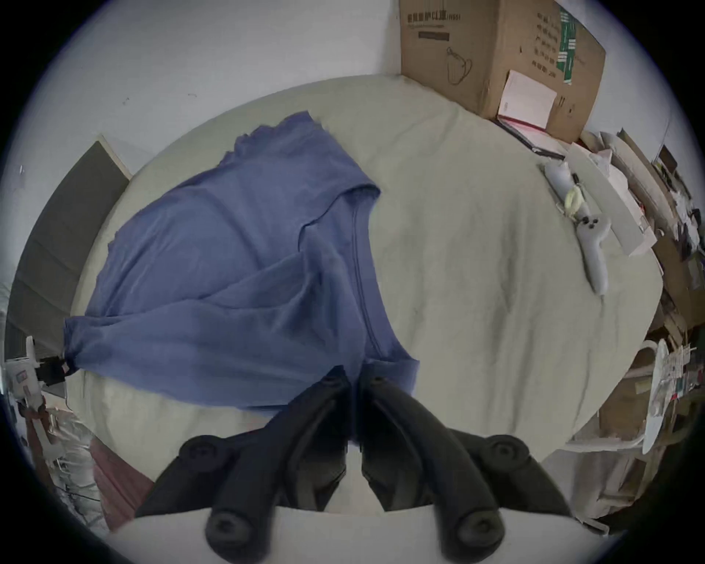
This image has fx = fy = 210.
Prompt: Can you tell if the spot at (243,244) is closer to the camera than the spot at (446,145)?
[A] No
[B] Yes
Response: [B] Yes

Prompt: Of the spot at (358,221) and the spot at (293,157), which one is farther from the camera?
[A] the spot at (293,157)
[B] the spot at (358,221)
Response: [A] the spot at (293,157)

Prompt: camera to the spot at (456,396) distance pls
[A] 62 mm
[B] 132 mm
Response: [B] 132 mm

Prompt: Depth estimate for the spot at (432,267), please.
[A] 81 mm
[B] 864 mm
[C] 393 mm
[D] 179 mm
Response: [D] 179 mm

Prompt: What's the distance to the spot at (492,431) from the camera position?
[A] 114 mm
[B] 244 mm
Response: [A] 114 mm

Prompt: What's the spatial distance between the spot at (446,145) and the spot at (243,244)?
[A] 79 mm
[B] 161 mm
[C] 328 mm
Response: [C] 328 mm

